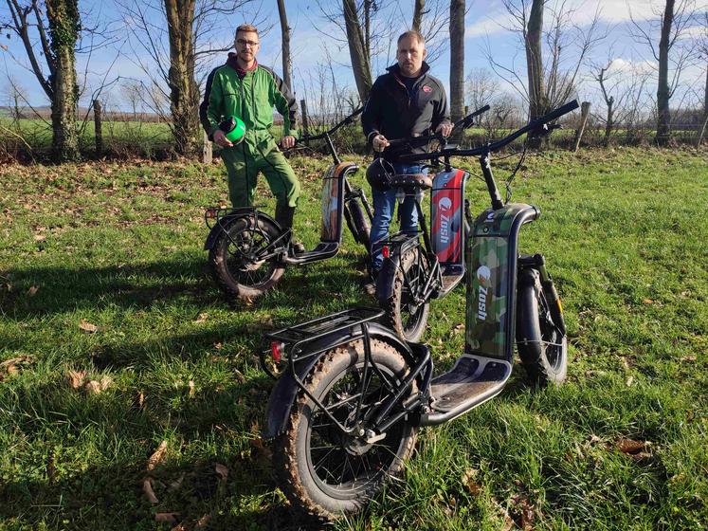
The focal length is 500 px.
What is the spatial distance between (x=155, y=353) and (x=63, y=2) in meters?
12.4

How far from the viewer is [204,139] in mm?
11938

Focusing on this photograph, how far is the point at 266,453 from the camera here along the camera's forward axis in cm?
246

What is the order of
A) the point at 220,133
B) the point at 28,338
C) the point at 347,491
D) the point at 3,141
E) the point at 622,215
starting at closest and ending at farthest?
the point at 347,491 → the point at 28,338 → the point at 220,133 → the point at 622,215 → the point at 3,141

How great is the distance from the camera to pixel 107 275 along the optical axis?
499cm

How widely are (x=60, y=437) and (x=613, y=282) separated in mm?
4770

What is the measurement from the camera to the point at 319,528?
201 cm

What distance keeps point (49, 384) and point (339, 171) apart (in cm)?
299

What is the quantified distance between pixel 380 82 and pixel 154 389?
314 centimetres

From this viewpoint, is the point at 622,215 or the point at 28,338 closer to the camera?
the point at 28,338

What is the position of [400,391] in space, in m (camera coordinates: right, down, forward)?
(0.19, 0.52, 2.05)

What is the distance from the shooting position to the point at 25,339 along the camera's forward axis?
356cm

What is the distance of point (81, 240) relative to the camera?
6.28m

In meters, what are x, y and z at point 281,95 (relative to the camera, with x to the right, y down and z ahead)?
(-0.70, -1.64, 4.80)

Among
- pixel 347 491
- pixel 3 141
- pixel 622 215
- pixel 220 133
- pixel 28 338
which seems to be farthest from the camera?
pixel 3 141

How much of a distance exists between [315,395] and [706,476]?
5.82 feet

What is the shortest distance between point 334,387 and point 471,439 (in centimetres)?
80

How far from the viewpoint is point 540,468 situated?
7.52 ft

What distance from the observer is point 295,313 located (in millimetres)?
4160

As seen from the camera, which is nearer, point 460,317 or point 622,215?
point 460,317

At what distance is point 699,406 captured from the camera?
277 centimetres

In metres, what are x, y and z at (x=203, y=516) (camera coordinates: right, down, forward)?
(-0.63, 1.06, 2.10)

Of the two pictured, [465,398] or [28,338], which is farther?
[28,338]
